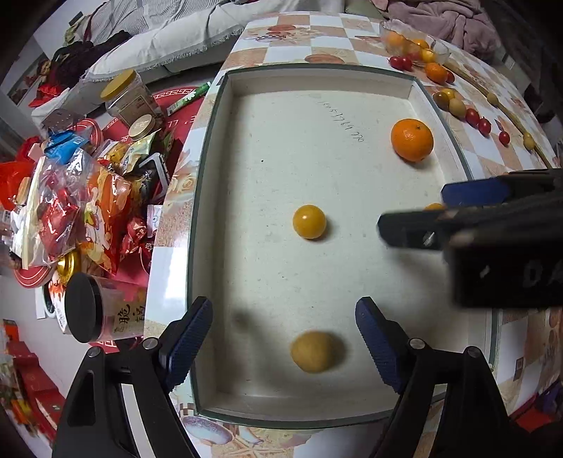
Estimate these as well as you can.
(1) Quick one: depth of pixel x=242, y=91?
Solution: Approximately 194 mm
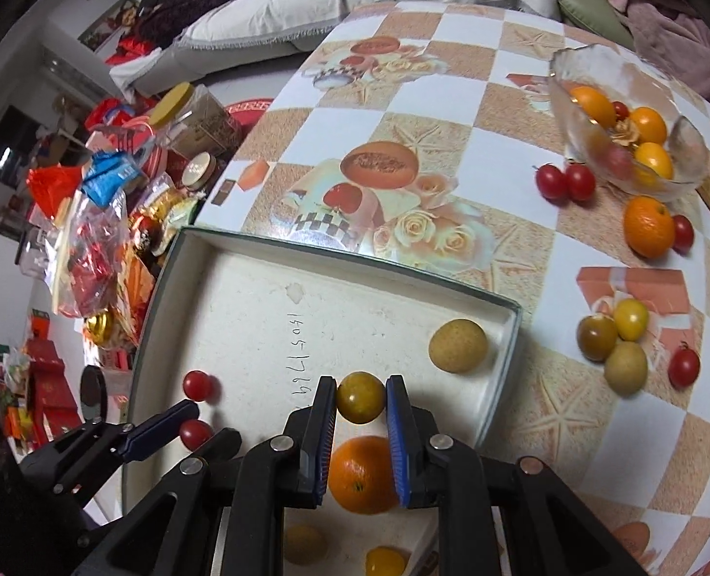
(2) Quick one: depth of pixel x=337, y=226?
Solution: Approximately 182 mm
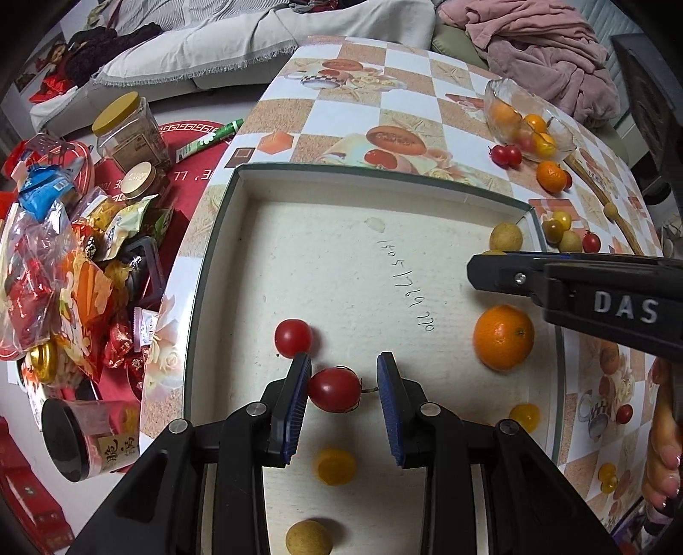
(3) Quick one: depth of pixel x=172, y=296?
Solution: Approximately 149 mm
